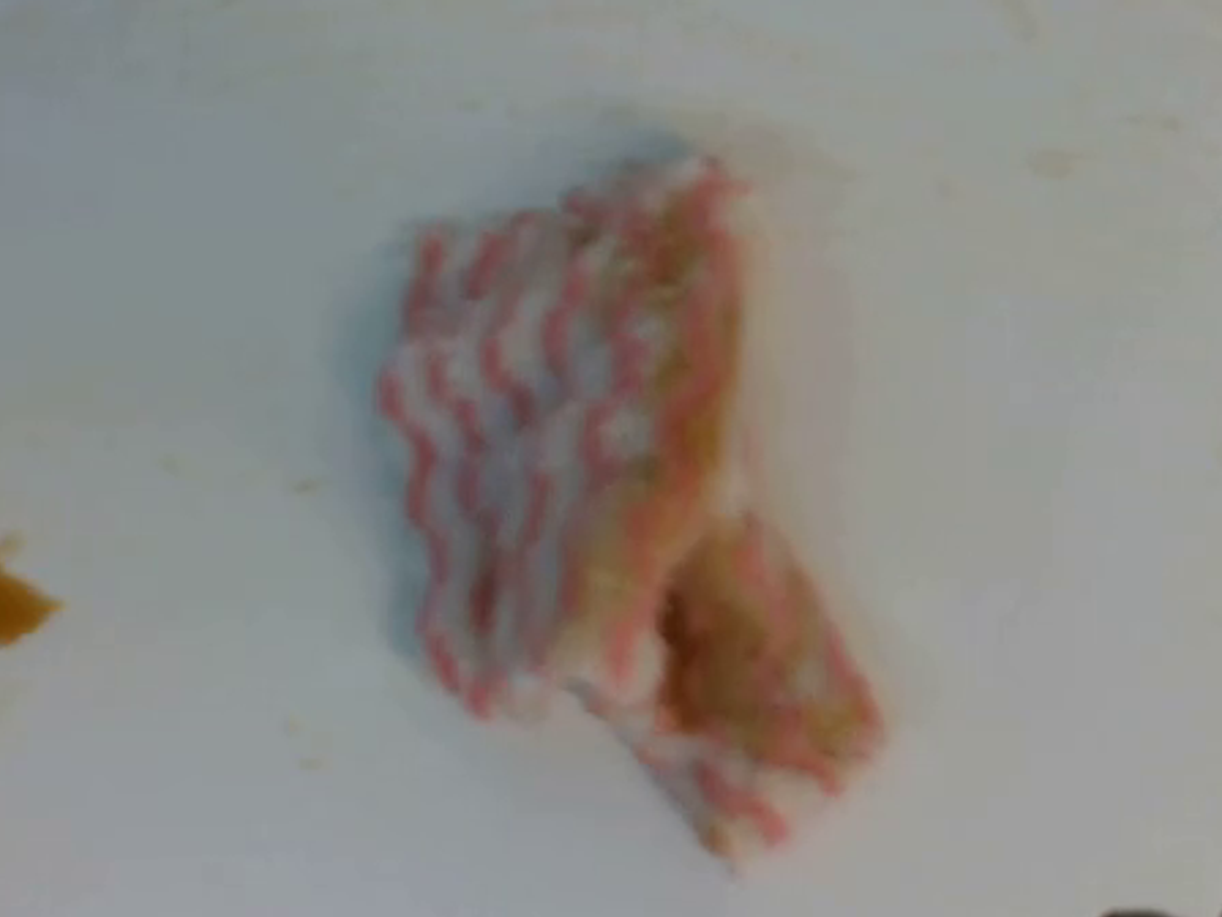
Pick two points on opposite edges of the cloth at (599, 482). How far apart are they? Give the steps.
Real size ≈ 12.4 cm
Edges: (529, 209), (686, 814)
Size in the image = √((686 - 529)² + (814 - 209)²) = 625 px
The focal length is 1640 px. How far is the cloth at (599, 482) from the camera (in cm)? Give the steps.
Depth = focal length · real size / size in the image = 1640 · 12.4 / 625 = 32.5 cm
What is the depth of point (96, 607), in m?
0.34
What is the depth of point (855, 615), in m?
0.31
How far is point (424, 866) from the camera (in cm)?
32.4
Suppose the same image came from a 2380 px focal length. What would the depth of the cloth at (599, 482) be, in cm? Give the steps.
Depth = focal length · real size / size in the image = 2380 · 12.4 / 625 = 47.2 cm
